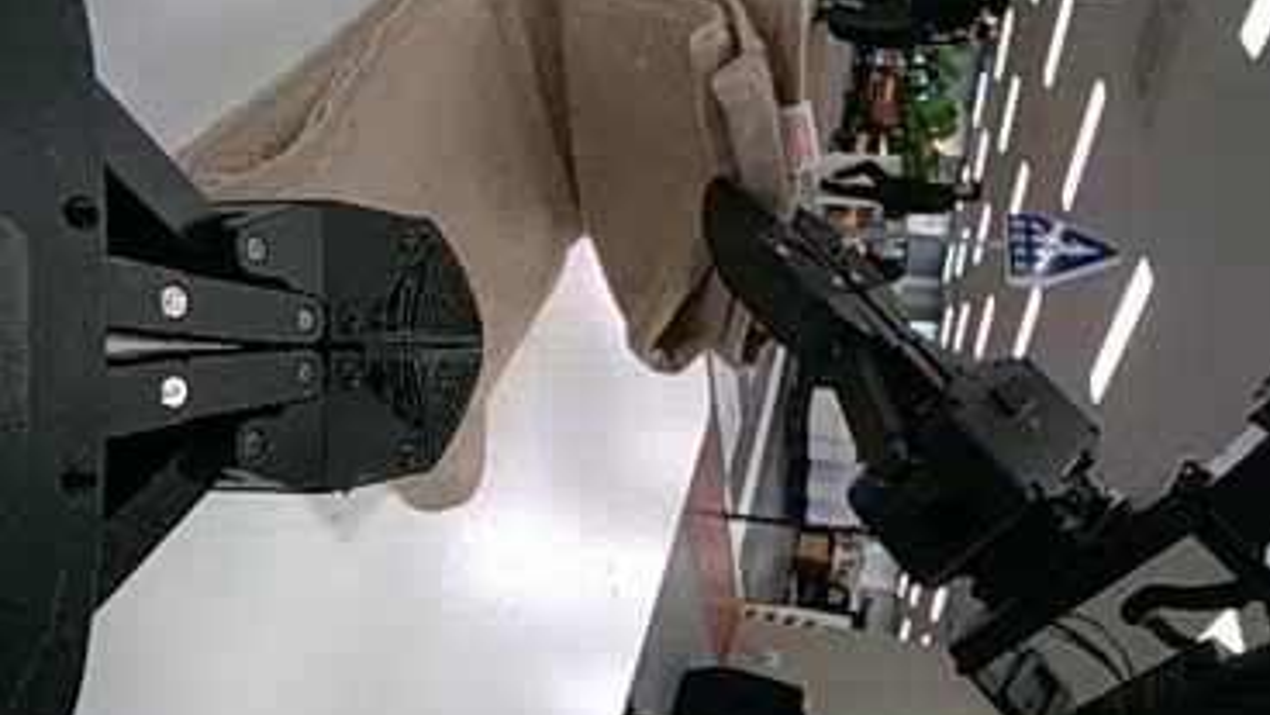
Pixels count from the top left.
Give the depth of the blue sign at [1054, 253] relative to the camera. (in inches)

About 128.1 inches from the camera.

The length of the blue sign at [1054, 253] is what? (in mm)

Approximately 478 millimetres.

